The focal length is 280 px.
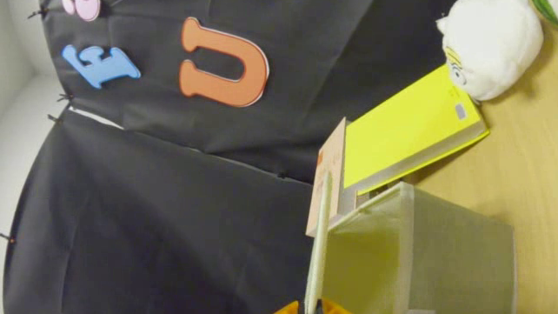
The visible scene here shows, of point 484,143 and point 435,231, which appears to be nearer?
point 435,231

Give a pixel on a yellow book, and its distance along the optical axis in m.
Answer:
(411, 129), 0.418 m

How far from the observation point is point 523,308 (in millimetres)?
154

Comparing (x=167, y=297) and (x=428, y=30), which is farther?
(x=167, y=297)

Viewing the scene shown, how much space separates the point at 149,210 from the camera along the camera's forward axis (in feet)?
3.430

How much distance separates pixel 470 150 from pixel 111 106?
1341mm

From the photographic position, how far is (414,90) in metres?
0.459

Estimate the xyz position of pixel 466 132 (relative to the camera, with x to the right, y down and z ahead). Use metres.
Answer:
(0.260, -0.046, 0.330)

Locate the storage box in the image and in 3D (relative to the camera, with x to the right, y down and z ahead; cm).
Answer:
(433,271), at (12.2, 10.3, 18.1)

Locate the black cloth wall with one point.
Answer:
(163,247)

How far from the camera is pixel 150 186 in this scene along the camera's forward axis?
107.9 cm

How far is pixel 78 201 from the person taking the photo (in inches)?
39.98

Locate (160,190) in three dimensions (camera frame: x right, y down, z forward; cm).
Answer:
(-49.3, 14.8, 107.7)

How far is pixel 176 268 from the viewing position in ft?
3.197

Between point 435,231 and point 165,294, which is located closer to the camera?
point 435,231

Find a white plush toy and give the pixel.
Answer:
(492,42)

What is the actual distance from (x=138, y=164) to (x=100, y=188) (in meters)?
0.228

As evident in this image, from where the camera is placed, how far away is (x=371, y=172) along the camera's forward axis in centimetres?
45.2

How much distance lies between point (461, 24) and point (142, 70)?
0.988m

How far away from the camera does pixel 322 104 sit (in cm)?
81.3

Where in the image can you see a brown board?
(329, 177)

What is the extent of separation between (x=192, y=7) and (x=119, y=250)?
1.044m
